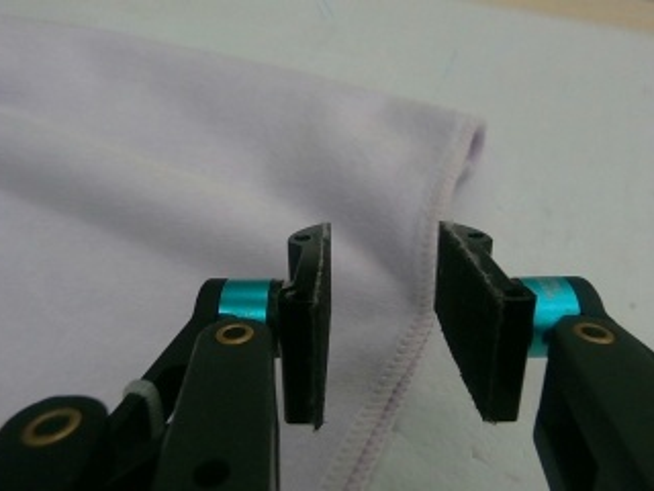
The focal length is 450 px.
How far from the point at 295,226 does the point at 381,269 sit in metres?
0.038

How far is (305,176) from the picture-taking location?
0.593ft

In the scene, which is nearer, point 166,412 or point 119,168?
point 166,412

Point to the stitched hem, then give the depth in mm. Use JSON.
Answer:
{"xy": [411, 348], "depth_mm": 147}

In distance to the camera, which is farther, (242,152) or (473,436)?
(242,152)

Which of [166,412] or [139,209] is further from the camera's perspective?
[139,209]

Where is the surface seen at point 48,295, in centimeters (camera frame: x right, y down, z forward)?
(-10.6, 1.9, 17.0)

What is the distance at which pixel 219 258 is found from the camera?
6.76 inches

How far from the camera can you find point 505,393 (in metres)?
0.075

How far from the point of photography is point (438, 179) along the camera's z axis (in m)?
0.173

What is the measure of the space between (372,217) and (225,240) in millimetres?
58

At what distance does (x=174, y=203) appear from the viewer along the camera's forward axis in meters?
0.187

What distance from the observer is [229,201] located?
18.4 cm

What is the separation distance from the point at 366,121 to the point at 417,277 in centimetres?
7.4

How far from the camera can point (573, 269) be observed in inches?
6.22

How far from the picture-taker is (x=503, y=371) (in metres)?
0.074

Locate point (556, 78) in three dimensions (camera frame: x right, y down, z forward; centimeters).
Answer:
(11.3, -8.2, 21.5)

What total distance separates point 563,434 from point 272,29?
0.253 m
